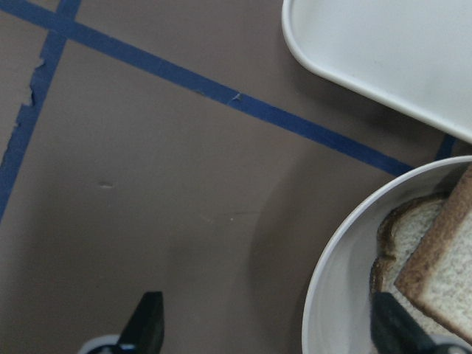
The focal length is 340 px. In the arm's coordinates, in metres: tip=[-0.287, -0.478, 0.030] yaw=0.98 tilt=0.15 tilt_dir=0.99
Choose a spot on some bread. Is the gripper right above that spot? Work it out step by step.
Bread: at (435, 278)
Going straight down, the gripper lands at: (245, 261)
Error right in the image ≈ 0.093 m
Error up in the image ≈ 0.001 m
Image right, in the arm's axes = (cos(yaw), sin(yaw)) = (cos(0.98), sin(0.98)) = (0.557, 0.830)
Image up, in the arm's axes = (-sin(yaw), cos(yaw)) = (-0.830, 0.557)
Move = error right × image right + error up × image up = 0.093 × (0.557, 0.830) + 0.001 × (-0.830, 0.557) = (0.051, 0.078) m
New position = tip + move = (-0.287, -0.478) + (0.051, 0.078) = (-0.236, -0.400) m
Length of the move = √(0.051² + 0.078²) = 0.093 m
Lined up (within 0.02 m)? 0.093 ≥ 0.02, so no
